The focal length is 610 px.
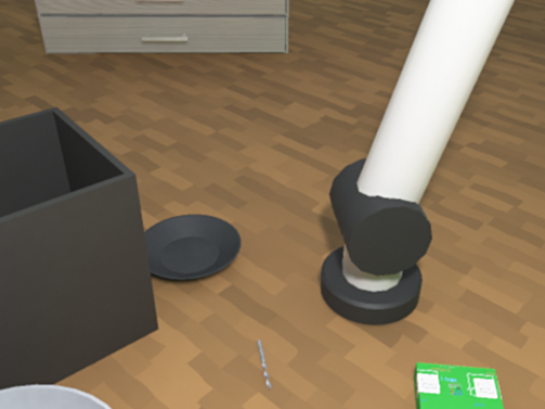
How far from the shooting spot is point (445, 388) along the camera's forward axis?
2.079ft

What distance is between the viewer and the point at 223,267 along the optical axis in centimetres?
80.7

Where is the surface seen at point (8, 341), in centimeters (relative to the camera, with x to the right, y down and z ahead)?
(-26.0, 13.5, 61.7)

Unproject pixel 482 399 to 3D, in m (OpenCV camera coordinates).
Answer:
(0.218, 0.202, 0.622)

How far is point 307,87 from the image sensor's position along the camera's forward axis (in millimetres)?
1344

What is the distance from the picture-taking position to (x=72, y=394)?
0.533m

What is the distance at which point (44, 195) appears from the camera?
0.787 metres

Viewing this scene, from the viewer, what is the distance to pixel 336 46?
1563 mm

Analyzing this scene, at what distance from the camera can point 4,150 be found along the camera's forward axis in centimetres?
72.7

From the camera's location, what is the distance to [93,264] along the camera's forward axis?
640 millimetres
